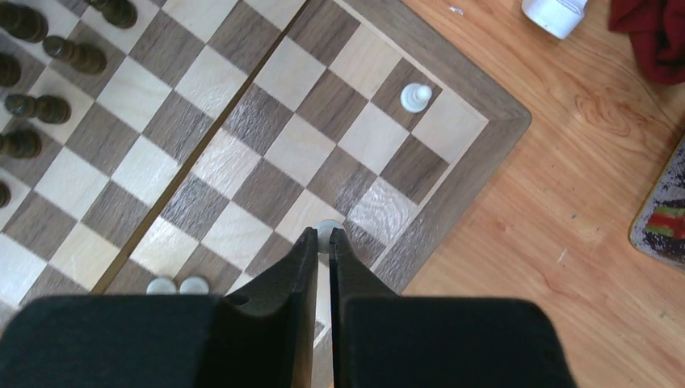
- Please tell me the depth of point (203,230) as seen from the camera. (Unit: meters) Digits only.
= 0.198
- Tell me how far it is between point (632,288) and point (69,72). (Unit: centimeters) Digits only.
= 38.4
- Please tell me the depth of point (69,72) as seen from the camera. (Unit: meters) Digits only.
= 0.185
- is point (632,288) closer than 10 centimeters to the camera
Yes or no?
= No.
